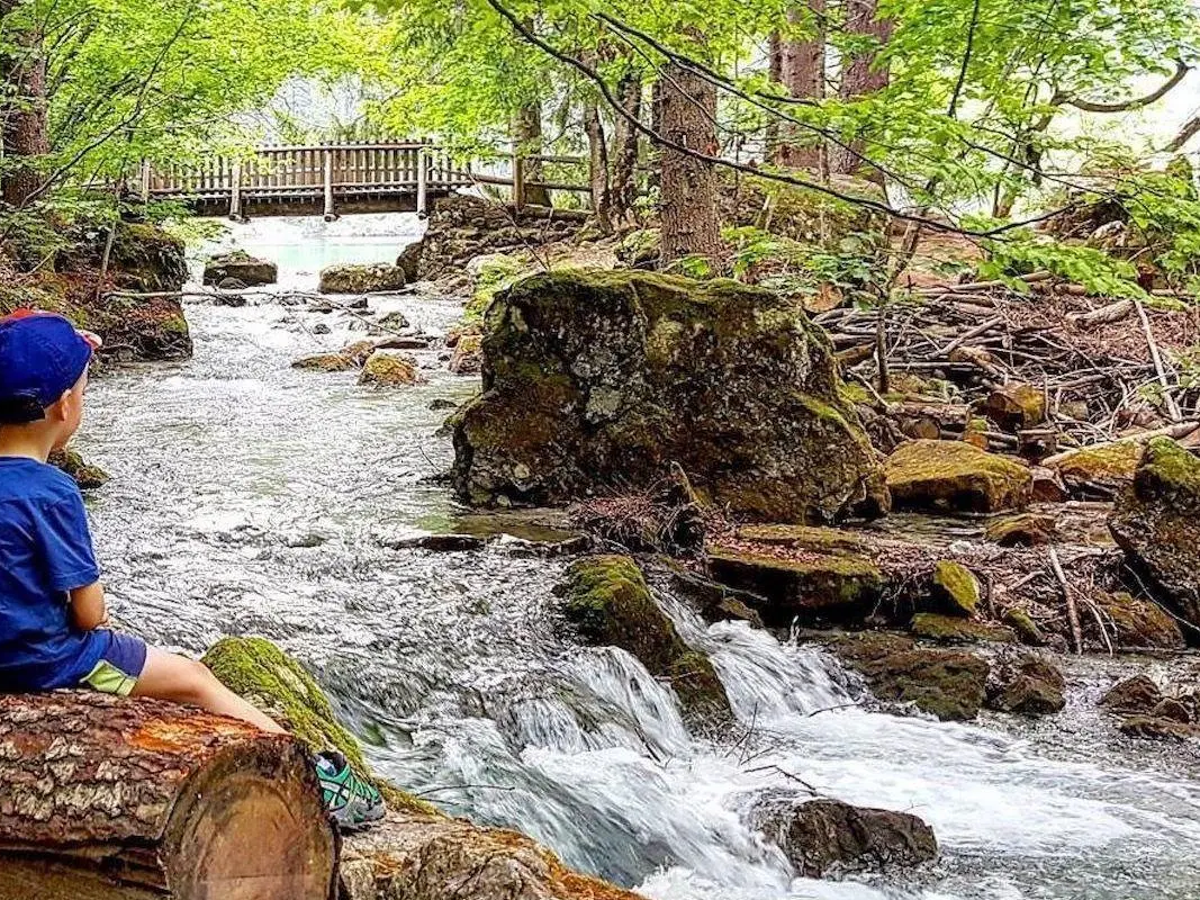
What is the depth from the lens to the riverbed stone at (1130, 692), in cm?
668.8
